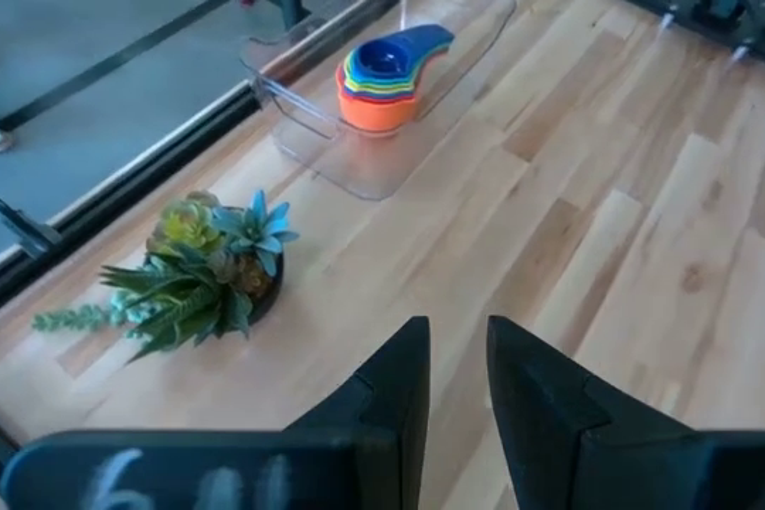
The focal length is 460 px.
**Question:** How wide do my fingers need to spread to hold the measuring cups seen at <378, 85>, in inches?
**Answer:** 2.9 in.

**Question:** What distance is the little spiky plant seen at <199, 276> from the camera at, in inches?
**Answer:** 11.4 in.

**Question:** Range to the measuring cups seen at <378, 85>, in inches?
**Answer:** 17.1 in.

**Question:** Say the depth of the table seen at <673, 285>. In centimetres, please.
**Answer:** 44.0 cm.

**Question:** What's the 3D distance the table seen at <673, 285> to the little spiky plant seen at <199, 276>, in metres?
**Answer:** 0.413 m.

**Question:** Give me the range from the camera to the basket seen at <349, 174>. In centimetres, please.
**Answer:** 46.8 cm.

